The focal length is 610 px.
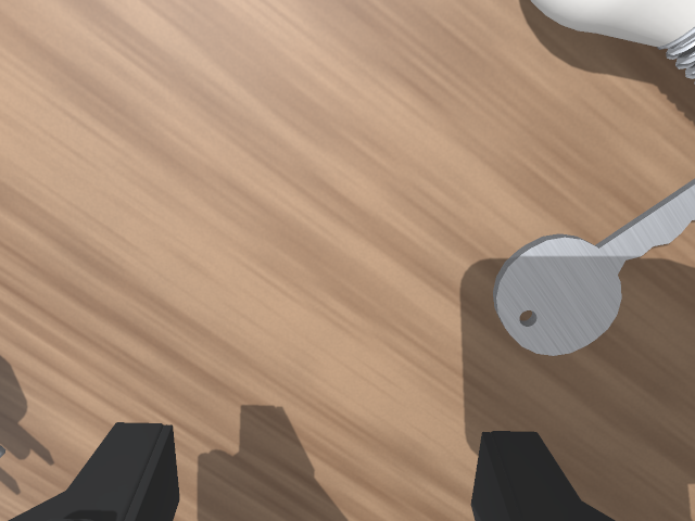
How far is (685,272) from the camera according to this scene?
0.141m

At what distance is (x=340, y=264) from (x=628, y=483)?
0.094 m

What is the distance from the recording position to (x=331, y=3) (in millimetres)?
127

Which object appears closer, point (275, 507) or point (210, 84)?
point (210, 84)

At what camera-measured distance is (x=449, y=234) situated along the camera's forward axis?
139 mm

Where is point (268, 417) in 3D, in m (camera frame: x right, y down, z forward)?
(-0.020, 0.039, 0.152)

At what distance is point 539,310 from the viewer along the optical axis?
14.0 cm

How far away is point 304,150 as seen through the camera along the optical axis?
0.441 ft

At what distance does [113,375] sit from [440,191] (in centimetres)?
9.1

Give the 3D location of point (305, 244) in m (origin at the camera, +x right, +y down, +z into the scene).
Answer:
(-0.010, -0.004, 0.140)

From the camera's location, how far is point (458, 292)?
143 millimetres

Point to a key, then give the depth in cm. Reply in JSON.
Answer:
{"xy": [580, 278], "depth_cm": 13.8}

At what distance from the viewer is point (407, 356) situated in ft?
0.483

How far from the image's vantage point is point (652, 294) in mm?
142

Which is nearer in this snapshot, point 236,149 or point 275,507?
point 236,149

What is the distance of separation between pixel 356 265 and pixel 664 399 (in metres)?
0.083

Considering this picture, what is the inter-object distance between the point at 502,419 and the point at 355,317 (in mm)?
45
